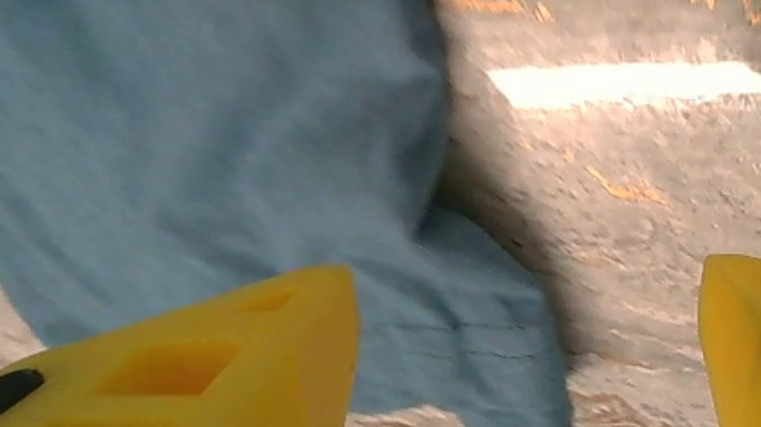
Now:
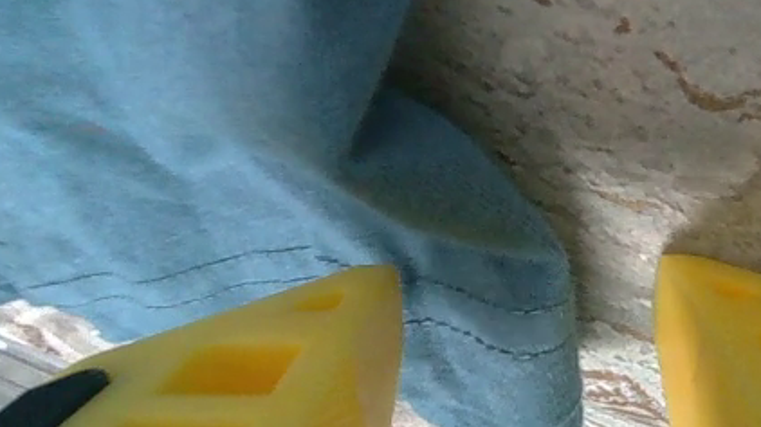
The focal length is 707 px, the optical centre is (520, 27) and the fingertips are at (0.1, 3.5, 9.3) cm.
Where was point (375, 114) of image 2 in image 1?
[428, 217]
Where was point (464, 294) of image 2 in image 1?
[488, 328]
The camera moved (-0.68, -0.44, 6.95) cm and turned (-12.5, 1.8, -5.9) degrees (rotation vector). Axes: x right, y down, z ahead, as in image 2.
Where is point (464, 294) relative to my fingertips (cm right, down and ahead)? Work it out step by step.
Same point in image 1: (488, 328)
Lens distortion: small
Without the rotation = (488, 328) rotated by (12.5, -1.8, 5.9) degrees = (447, 154)
Disparity in y = 154 − 294 = -140 px
Pixels from centre = 154 − 27 = 127 px
Depth = (focal length × move down − pixels from centre × move ahead) ÷ disparity = (707 × (-0.44) − 127 × 6.95) ÷ (-140) = (-311.08 − 882.65) ÷ (-140) = -1193.73 ÷ (-140) = 8.5 cm
Right of the camera = (x − centre x) × depth ÷ focal length = (464 − 520) × 8.5 ÷ 707 = -0.7 cm
Down from the camera = (y − centre y) × depth ÷ focal length = (294 − 27) × 8.5 ÷ 707 = 3.2 cm
Offset = (right, down, depth) − fingertips = (-0.7, 3.2, 8.5) − (0.1, 3.5, 9.3) = (-0.8, -0.3, -0.8) cm
Would closing now pinch that exact spot? yes
